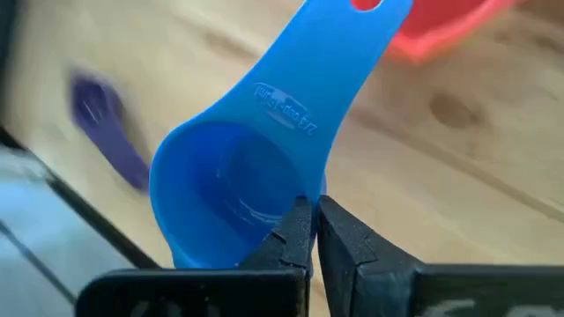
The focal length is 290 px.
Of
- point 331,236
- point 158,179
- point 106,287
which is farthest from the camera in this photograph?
point 158,179

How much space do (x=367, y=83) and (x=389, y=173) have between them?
6.5 centimetres

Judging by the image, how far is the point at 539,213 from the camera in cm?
16.9

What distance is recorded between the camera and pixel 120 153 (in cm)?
26.9

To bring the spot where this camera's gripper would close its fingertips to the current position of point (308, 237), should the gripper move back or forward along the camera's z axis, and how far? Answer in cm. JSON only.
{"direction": "back", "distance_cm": 3.8}

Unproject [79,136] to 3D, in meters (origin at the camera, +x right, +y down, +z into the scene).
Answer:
(-0.230, -0.026, 0.310)

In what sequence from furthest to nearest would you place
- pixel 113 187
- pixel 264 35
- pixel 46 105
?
pixel 46 105
pixel 113 187
pixel 264 35

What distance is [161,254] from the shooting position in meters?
0.283

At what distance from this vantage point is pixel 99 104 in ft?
0.883

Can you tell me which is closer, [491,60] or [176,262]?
[176,262]

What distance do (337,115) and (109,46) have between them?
28.6 centimetres

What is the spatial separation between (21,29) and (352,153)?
15.87 inches

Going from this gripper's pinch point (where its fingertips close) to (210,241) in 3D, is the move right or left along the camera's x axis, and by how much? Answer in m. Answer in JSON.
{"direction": "left", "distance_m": 0.048}

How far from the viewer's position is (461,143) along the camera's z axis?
0.592 feet

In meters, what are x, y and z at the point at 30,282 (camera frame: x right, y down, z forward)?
(-0.341, 0.161, 0.372)

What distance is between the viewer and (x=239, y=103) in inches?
4.05

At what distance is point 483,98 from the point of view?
0.174 m

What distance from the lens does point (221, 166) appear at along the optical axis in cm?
14.3

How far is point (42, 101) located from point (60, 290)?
231 millimetres

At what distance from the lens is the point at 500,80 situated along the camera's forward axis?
0.170m

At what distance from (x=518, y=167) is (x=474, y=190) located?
27 millimetres

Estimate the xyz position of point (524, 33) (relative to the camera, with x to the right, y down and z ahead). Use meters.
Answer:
(0.136, -0.074, 0.163)

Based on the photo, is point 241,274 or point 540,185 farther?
point 540,185

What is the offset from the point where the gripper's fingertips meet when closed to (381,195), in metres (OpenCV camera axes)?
(0.055, 0.006, 0.092)

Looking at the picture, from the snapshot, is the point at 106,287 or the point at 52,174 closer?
the point at 106,287

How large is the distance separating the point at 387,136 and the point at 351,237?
0.140 metres

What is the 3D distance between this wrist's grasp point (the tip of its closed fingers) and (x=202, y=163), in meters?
0.061
